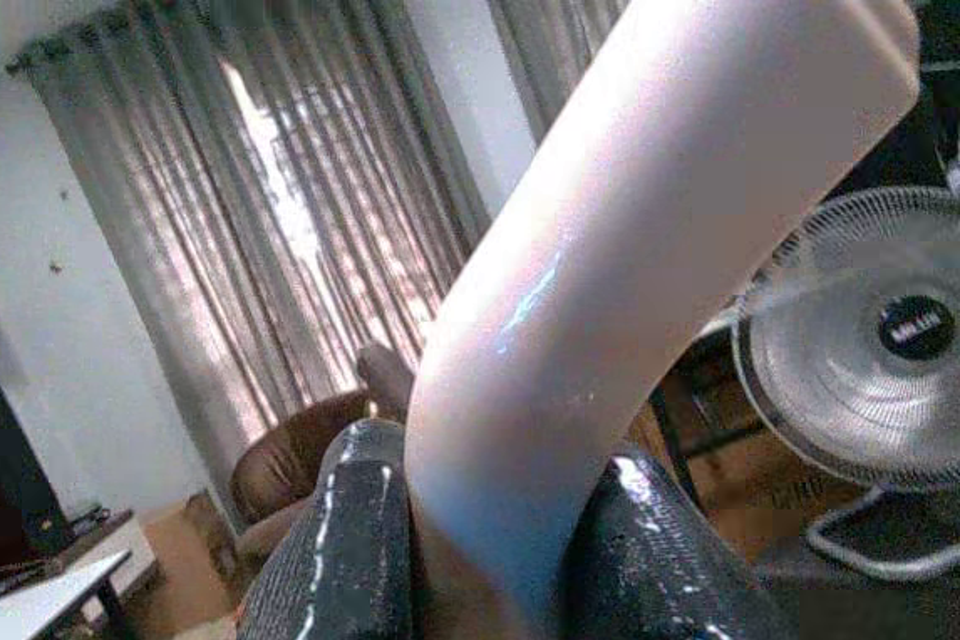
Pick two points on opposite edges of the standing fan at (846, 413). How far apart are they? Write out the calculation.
Physical size ≈ 52.2 cm
Edges: (846, 196), (846, 563)
Size in pixels = 563 - 196 = 367 px
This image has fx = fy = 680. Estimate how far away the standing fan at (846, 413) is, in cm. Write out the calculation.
Depth = focal length · physical size / size in pixels = 680 · 52.2 / 367 = 96.7 cm
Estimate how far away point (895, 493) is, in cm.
106.0
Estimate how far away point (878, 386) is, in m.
0.926
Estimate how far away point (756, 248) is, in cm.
6.3
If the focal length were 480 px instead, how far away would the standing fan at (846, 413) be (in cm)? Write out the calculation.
Depth = focal length · physical size / size in pixels = 480 · 52.2 / 367 = 68.3 cm
